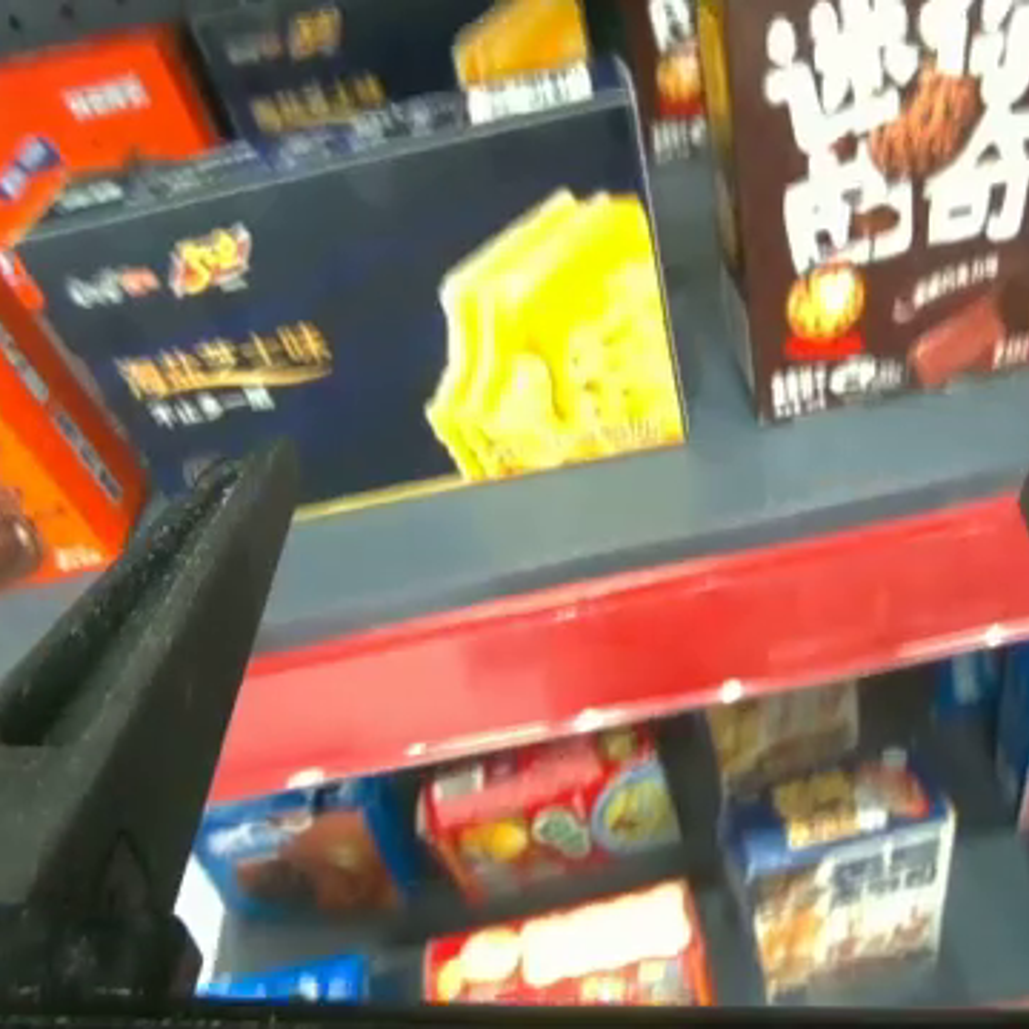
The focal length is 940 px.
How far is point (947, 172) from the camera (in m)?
0.238
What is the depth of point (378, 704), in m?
0.273
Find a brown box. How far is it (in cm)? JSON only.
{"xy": [901, 110], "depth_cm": 22.6}
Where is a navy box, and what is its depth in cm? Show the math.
Pixel: (373, 290)
Opposite edges: (80, 362), (652, 250)
Size in pixels = sqrt((652 - 80)^2 + (362 - 250)^2) = 583 px
Physical size: about 16.1 cm
Distance = focal length * physical size / size in pixels = 940 * 16.1 / 583 = 26.0 cm
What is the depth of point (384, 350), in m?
0.260
